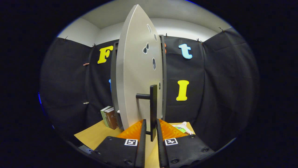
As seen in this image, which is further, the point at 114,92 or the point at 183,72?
the point at 183,72

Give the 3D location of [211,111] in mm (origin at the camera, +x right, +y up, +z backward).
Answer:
(766, -360, -691)

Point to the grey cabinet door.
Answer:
[137, 76]

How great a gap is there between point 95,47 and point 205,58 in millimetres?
1617

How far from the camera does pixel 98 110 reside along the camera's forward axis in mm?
899

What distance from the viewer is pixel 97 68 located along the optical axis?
0.831 m

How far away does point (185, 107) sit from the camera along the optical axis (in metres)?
0.913

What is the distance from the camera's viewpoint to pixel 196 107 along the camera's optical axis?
2.959 ft

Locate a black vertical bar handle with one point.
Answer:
[153, 105]

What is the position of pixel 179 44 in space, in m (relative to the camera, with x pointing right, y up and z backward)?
(0.375, 0.642, -0.794)

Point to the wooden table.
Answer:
(95,135)

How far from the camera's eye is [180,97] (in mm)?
900

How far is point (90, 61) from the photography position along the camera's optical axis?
0.824 metres

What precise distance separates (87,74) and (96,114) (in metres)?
0.704

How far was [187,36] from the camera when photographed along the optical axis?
0.774 meters

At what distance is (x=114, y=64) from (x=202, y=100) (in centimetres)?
111.3

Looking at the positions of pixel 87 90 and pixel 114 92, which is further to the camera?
pixel 87 90

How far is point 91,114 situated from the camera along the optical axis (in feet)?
2.854

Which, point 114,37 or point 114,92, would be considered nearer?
point 114,92

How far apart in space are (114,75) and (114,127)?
588 millimetres
